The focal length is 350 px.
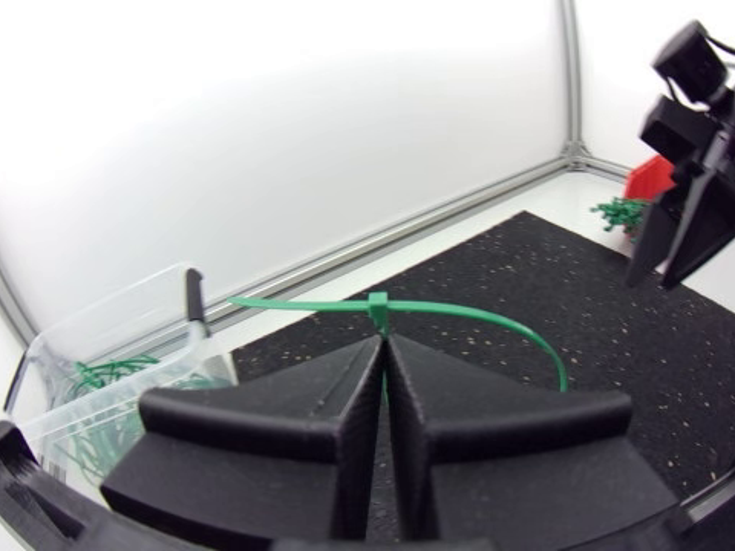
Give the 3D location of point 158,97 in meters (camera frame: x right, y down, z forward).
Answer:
(-0.311, -0.252, 0.391)

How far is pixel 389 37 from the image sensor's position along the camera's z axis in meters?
0.504

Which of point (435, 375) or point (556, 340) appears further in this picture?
point (556, 340)

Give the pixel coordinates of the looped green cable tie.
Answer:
[378, 311]

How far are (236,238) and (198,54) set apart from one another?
0.305 meters

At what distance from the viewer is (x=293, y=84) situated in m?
0.478

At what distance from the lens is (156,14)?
325 millimetres

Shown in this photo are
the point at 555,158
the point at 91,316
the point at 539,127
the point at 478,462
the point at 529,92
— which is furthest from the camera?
the point at 555,158

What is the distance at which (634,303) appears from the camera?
0.381 meters

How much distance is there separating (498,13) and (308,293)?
28.13 inches

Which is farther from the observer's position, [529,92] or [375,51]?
[529,92]

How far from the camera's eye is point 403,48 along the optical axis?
525 mm

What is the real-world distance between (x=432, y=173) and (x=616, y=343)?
0.478 meters

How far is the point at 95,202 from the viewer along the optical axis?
0.408m

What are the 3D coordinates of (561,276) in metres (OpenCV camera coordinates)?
(0.294, 0.005, 0.471)

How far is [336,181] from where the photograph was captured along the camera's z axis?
1.935 feet

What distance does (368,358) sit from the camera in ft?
0.275

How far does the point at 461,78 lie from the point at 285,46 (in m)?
0.362
